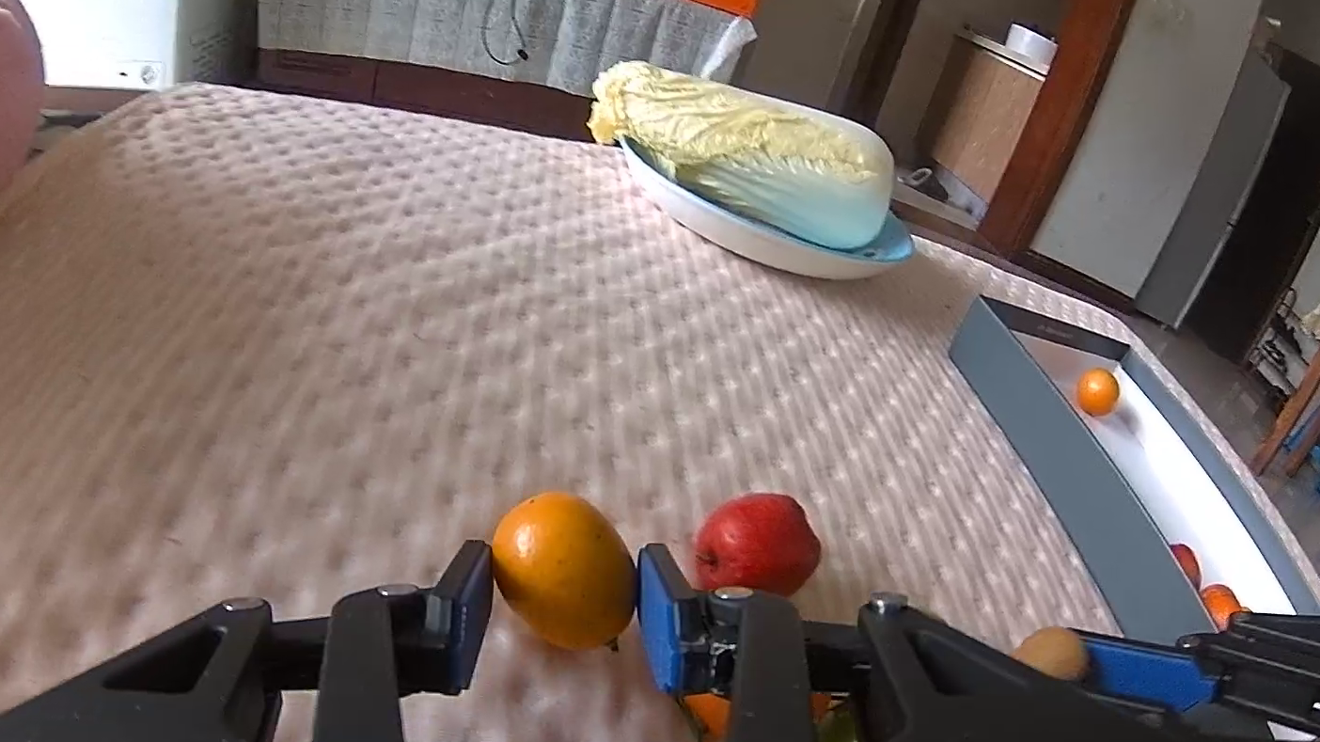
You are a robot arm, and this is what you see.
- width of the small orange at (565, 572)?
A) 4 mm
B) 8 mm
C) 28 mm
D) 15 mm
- C)
